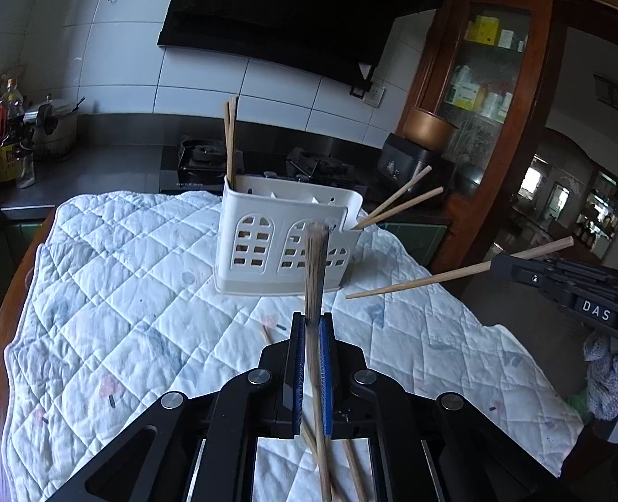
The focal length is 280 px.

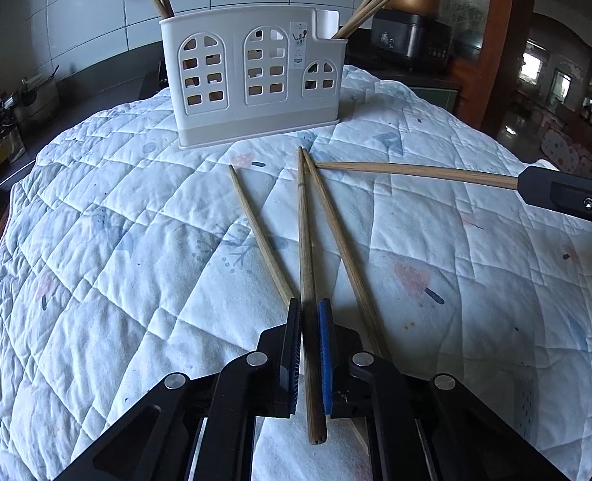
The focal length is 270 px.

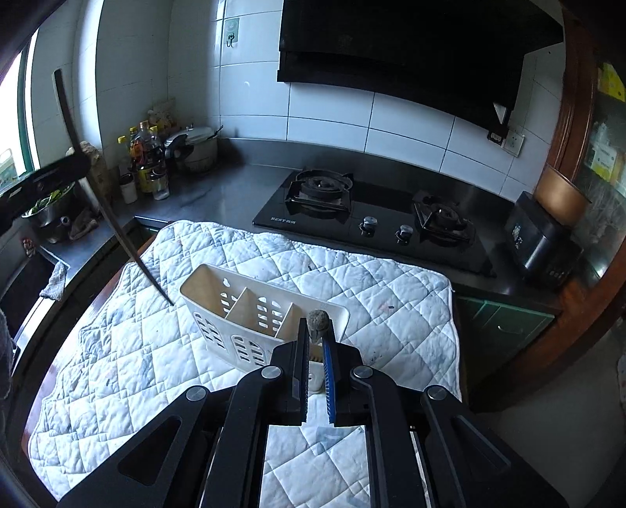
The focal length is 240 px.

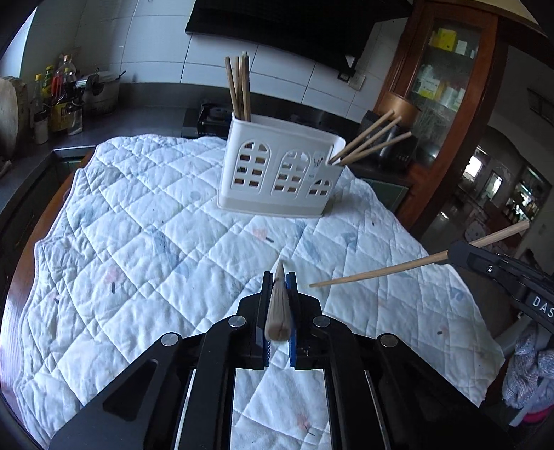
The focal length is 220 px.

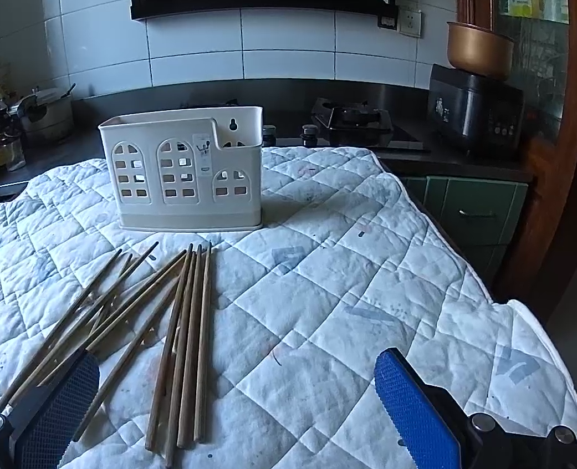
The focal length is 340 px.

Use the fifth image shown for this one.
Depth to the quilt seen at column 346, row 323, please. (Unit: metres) ~0.295 m
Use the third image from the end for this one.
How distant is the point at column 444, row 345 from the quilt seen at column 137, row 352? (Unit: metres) ~0.547 m
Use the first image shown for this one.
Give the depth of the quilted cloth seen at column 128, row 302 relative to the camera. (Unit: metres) ~0.292 m
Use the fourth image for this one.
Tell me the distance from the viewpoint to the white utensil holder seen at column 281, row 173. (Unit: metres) ~0.315 m
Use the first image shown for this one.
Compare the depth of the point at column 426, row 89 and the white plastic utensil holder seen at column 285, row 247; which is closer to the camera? The white plastic utensil holder seen at column 285, row 247
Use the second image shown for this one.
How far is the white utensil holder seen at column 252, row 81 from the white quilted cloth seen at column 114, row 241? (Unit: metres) ~0.191 m
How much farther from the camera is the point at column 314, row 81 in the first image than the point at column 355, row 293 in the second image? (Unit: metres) 0.902 m
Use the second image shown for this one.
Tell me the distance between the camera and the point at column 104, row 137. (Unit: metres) ~0.305 m
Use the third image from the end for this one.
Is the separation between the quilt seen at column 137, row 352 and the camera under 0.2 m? No
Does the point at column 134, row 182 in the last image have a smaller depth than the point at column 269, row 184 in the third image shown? Yes
